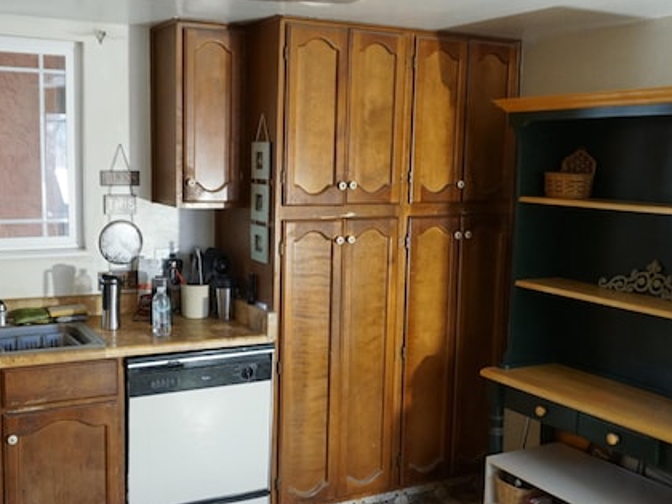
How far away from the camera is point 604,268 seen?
3.37 metres

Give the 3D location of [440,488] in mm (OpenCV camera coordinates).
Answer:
(491, 1111, 3859)

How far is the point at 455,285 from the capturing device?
3.74m

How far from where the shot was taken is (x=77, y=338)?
320 cm

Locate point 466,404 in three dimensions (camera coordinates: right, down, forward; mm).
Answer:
(608, 711, 3849)

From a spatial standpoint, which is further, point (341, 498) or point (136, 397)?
point (341, 498)

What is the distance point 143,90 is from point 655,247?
2.19 metres

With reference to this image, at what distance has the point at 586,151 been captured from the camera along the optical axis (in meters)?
3.38

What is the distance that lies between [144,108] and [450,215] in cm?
143

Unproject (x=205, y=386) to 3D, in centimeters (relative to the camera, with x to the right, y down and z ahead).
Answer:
(-51, 52, 316)

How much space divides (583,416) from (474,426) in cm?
98

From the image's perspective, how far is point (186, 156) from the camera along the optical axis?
3336mm

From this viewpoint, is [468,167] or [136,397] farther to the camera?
[468,167]

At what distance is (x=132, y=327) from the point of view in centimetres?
333

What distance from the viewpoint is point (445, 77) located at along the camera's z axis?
360 cm

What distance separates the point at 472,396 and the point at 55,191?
2109 mm

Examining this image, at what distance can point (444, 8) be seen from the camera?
3016 millimetres

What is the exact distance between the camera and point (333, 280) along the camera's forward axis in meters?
3.43

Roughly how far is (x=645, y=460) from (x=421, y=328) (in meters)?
1.18

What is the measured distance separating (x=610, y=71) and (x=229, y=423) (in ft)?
6.92
